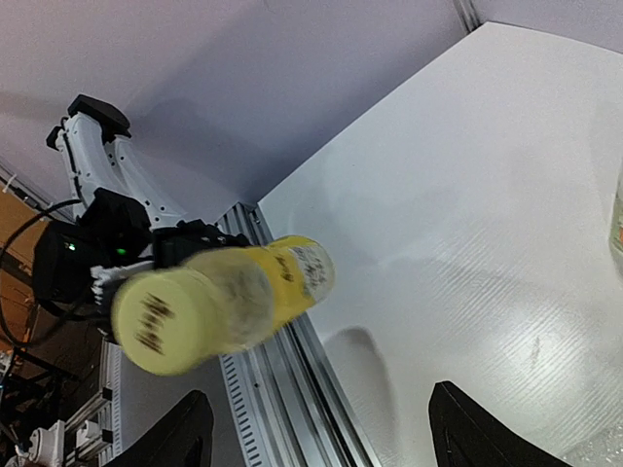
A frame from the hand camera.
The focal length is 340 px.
the yellow cap near (156, 326) depth from viewpoint:
8.4 cm
camera-to-spot at (431, 264) distance:
37.8 cm
the spot at (311, 194) depth estimate:
59.0 cm
farther target (the spot at (481, 186), the spot at (156, 121)):
the spot at (156, 121)
